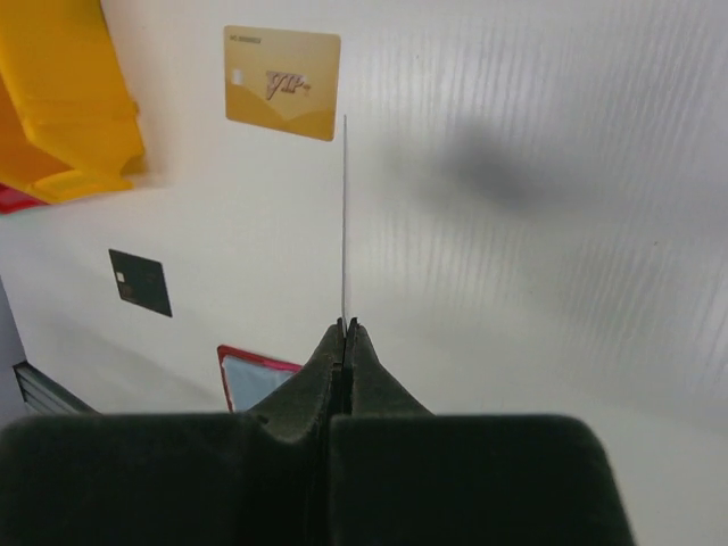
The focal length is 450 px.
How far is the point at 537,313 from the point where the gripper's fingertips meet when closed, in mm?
111

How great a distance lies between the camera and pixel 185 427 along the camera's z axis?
0.034 meters

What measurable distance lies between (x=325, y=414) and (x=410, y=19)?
0.192 m

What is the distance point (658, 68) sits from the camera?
0.530ft

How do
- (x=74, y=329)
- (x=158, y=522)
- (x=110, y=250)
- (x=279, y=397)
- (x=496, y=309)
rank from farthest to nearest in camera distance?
1. (x=74, y=329)
2. (x=110, y=250)
3. (x=496, y=309)
4. (x=279, y=397)
5. (x=158, y=522)

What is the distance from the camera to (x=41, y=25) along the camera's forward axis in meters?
0.283

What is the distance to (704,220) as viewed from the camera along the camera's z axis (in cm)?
16.8

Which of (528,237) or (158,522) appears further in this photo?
(528,237)

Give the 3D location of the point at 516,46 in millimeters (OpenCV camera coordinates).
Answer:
(62, -95, 184)

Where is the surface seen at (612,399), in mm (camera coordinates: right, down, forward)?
(116, 59, 209)

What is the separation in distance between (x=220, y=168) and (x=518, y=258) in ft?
0.679

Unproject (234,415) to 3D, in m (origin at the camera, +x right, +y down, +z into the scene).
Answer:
(-0.010, 0.011, 0.035)

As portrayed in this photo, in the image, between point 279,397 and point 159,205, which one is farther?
point 159,205

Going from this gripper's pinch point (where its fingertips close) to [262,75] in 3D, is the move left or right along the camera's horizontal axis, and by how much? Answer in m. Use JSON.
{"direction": "left", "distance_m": 0.055}

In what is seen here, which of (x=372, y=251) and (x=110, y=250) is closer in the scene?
(x=372, y=251)

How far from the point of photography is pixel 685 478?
202 millimetres

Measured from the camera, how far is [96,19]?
31.5 centimetres

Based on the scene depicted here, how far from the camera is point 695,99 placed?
159mm

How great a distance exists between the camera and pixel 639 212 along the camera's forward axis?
17.9cm

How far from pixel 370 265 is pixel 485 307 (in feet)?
0.231

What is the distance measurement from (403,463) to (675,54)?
0.623 ft

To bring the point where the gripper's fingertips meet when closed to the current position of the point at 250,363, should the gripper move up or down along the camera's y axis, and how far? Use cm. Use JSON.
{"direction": "down", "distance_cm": 4.9}

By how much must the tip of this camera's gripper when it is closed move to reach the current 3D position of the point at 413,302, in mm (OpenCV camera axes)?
(32, -5, 104)

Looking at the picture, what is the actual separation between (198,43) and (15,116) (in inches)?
7.65

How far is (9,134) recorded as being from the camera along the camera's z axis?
354 millimetres

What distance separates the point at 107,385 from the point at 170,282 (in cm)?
24.3

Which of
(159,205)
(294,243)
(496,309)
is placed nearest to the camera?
(496,309)
